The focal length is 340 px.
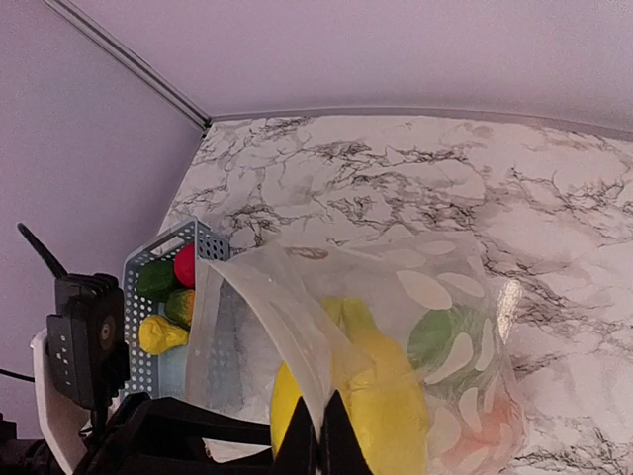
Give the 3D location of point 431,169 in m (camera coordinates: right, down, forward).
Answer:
(0.161, -0.085, 0.420)

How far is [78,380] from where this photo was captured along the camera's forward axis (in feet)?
0.327

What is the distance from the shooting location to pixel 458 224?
14.75 inches

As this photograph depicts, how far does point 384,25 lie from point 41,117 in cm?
64.8

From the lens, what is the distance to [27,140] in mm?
497

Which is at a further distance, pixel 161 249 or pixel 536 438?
pixel 161 249

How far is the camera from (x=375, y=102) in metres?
0.518

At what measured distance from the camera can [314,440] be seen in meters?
0.068

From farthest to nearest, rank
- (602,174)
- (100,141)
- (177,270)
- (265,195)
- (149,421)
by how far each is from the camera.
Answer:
(100,141) > (265,195) > (177,270) > (602,174) > (149,421)

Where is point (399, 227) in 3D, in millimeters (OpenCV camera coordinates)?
(113, -10, 415)

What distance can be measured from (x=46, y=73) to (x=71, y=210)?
0.296 m

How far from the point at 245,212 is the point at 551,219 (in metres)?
0.456

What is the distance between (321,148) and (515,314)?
0.374 metres

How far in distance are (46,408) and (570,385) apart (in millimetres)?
398

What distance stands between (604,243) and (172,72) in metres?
0.813

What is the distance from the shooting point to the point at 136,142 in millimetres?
699

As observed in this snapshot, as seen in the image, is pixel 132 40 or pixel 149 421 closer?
pixel 149 421

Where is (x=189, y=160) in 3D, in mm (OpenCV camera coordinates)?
(-302, -188, 820)

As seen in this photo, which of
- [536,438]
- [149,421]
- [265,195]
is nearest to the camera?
[149,421]

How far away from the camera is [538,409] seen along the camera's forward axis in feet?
0.831

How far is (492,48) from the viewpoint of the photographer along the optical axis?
0.319 metres

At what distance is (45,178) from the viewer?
544 millimetres

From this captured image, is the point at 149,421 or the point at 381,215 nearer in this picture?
the point at 149,421
